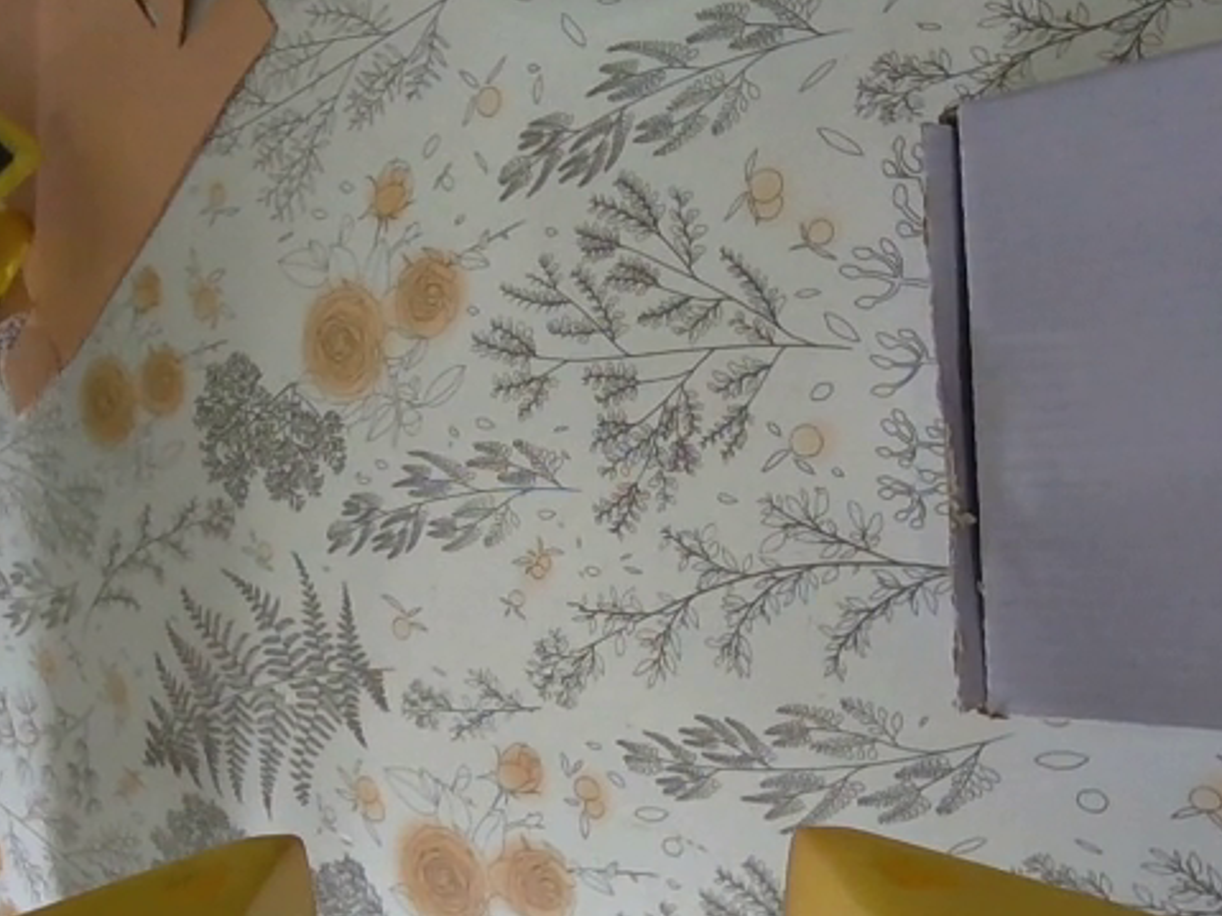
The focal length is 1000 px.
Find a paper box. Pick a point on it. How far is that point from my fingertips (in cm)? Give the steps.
Where the fingertips would meet: pixel (550, 881), depth ≈ 9.3 cm
Paper box: pixel (1139, 241), depth ≈ 19.3 cm
Forward = object depth − fingertip depth = 19.3 − 9.3 = 10.0 cm
Right of the fingertips ≈ 11.6 cm
Down from the fingertips ≈ -8.7 cm
Distance = √(forward² + right² + down²) = √(10.0² + 11.6² + (-8.7)²) = 17.6 cm
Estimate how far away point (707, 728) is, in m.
0.291
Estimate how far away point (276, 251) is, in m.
0.374
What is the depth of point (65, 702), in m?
0.482
